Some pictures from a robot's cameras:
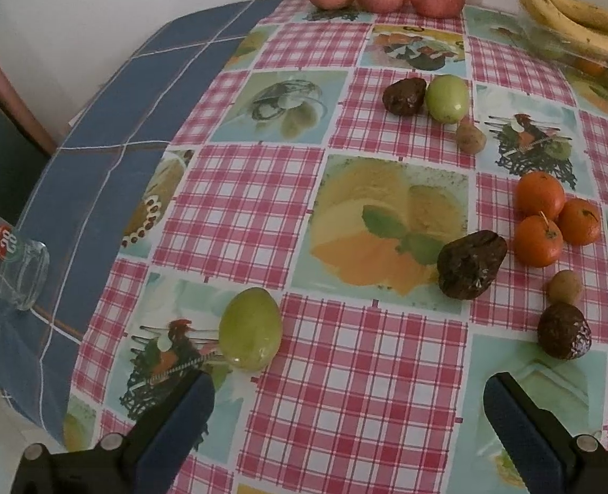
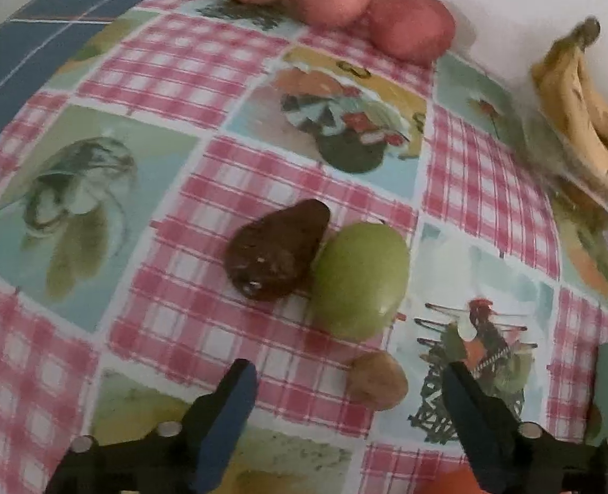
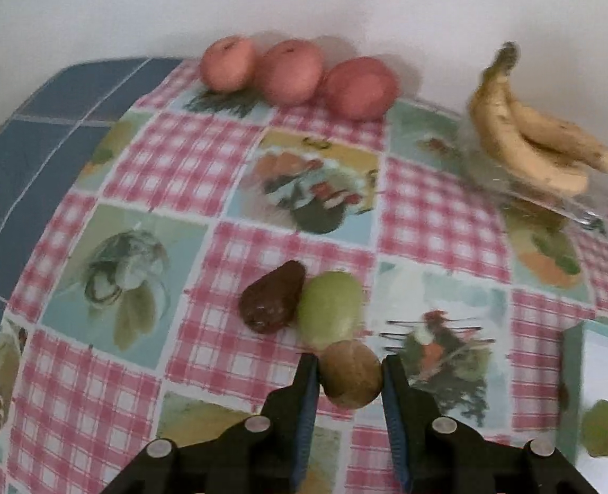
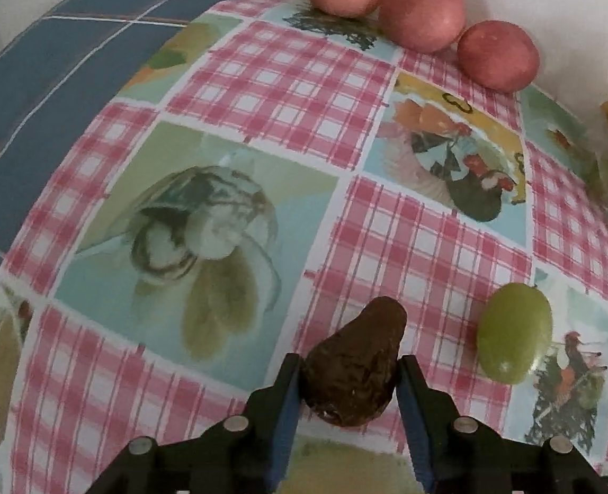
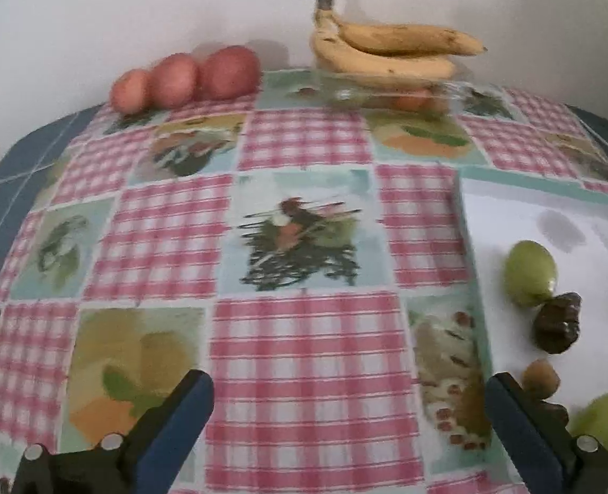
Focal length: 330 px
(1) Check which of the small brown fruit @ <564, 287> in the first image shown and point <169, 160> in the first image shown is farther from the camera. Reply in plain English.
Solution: I'd go with point <169, 160> in the first image shown.
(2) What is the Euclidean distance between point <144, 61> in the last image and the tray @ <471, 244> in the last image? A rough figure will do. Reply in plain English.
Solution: Best guess: 55 cm.
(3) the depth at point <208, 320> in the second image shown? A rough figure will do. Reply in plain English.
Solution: The depth is 14 cm.
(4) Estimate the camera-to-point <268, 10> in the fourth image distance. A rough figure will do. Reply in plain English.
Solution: Its depth is about 24 cm.
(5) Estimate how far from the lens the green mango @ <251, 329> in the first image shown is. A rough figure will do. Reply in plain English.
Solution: Roughly 18 cm.
